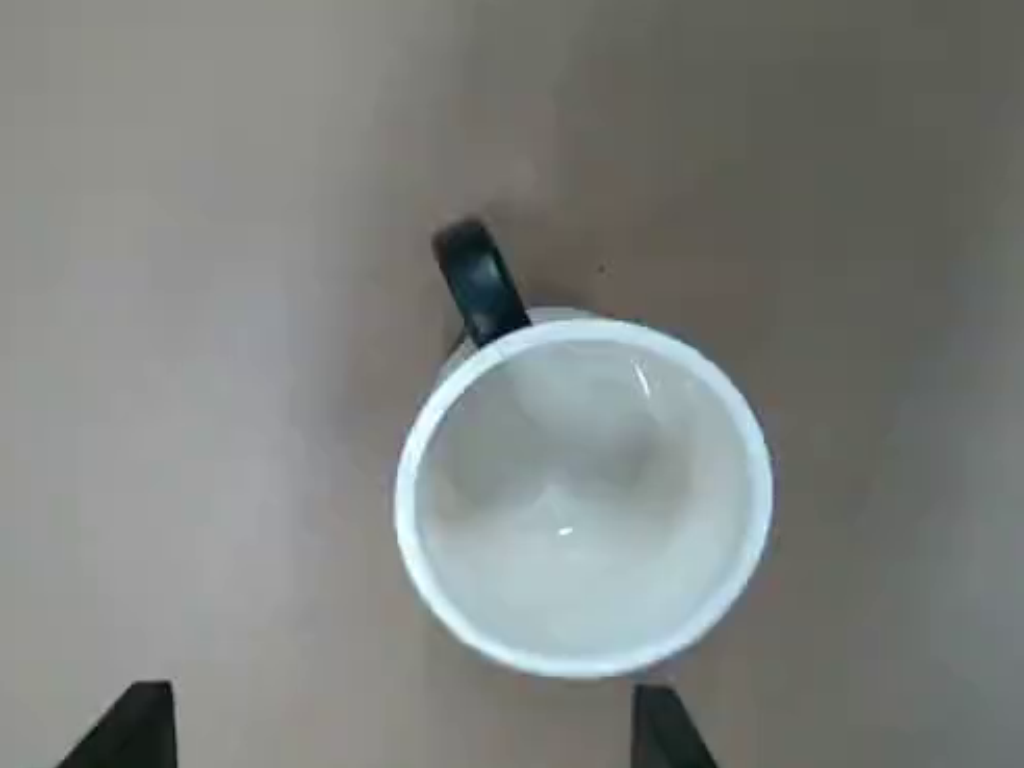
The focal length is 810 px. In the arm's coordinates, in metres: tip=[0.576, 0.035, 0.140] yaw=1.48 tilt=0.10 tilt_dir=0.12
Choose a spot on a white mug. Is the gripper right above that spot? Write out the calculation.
White mug: at (583, 510)
Going straight down, the gripper lands at: (418, 582)
Gap right in the picture: about 0.057 m
Gap up in the picture: about -0.007 m (measured parallel to the ground, though from here the point appears above the landing spot)
Picture right, in the arm's axes = (cos(yaw), sin(yaw)) = (cos(1.48), sin(1.48)) = (0.091, 0.996)
Picture up, in the arm's axes = (-sin(yaw), cos(yaw)) = (-0.996, 0.091)
Move = gap right * picture right + gap up * picture up = 0.057 * (0.091, 0.996) + (-0.007) * (-0.996, 0.091) = (0.012, 0.056) m
Goal = tip + move = (0.576, 0.035) + (0.012, 0.056) = (0.588, 0.091) m
Length of the move = sqrt(0.012^2 + 0.056^2) = 0.057 m
Lined up (within 0.02 m)? 0.057 >= 0.02, so no
